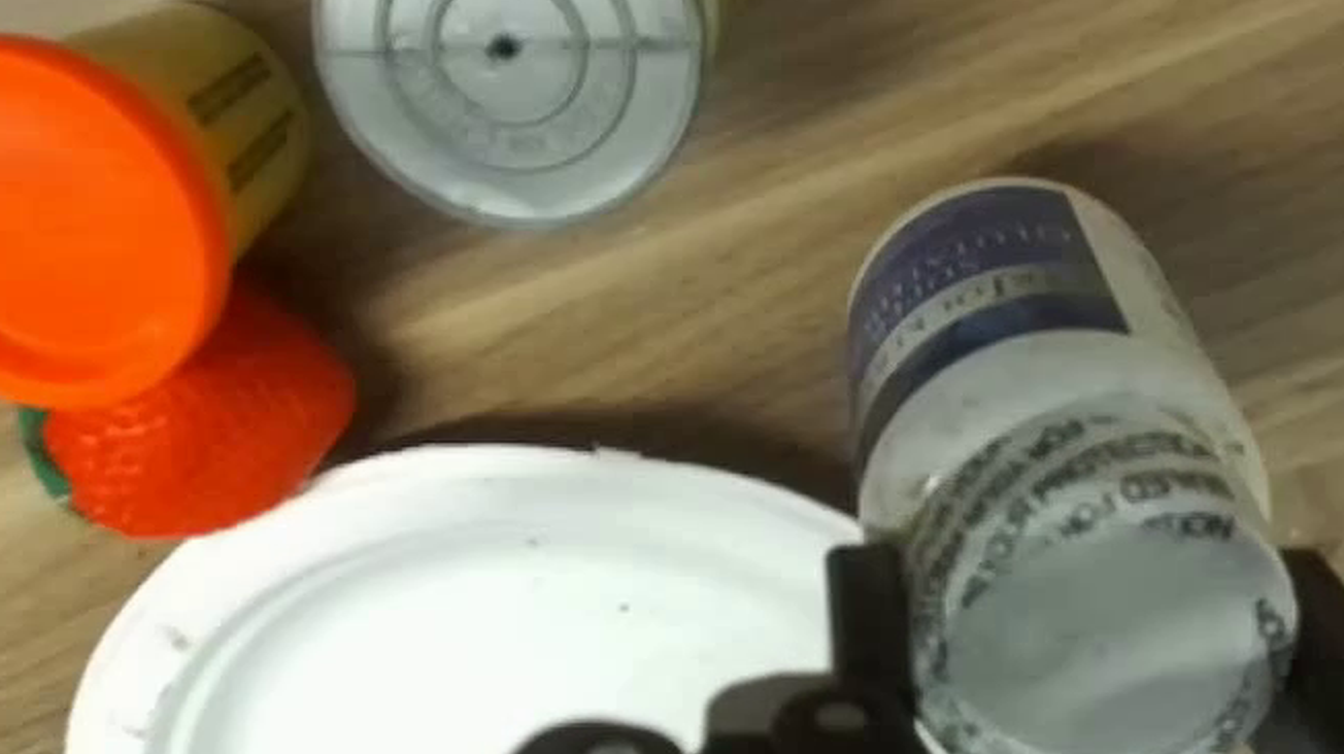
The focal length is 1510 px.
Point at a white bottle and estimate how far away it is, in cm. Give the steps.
Position in the image: (1058, 462)
Edge pixels: (893, 539), (1248, 432)
Span in the image = √((1248 − 893)² + (539 − 432)²) = 371 px
Real span ≈ 4.0 cm
Distance = focal length × real span / span in the image = 1510 × 4.0 / 371 = 16.3 cm
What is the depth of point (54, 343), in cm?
21.3
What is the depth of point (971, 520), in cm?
15.7
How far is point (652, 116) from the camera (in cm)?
17.3
